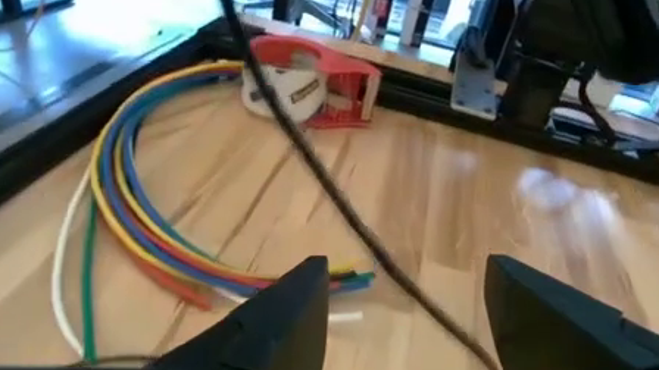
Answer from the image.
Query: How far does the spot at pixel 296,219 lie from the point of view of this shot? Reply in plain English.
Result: From the lens, the spot at pixel 296,219 is about 35.1 cm away.
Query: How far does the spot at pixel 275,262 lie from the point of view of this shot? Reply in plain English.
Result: The spot at pixel 275,262 has a depth from the camera of 31.3 cm.
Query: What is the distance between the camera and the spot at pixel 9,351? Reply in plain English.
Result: The range from the camera to the spot at pixel 9,351 is 23.7 cm.
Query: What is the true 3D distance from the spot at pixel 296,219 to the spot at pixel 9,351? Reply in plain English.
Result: The spot at pixel 296,219 and the spot at pixel 9,351 sit about 18.3 cm from each other.
